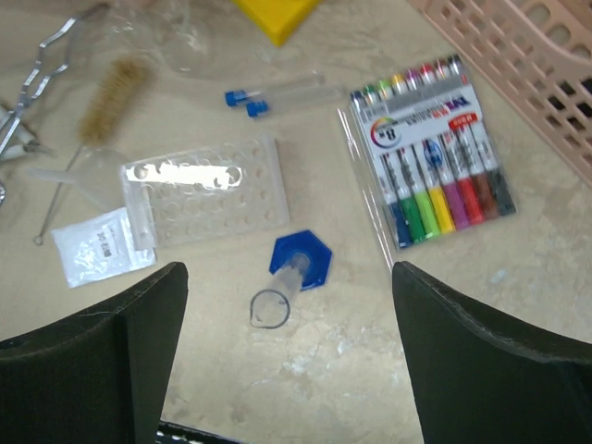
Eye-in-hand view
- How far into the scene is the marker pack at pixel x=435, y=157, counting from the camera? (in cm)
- 33.3 cm.
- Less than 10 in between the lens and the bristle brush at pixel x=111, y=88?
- No.
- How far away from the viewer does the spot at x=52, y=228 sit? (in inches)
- 15.1 in.
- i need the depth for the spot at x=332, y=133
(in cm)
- 35.5 cm.
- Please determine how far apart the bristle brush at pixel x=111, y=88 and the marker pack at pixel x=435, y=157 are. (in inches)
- 11.3 in.
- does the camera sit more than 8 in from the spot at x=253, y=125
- Yes.
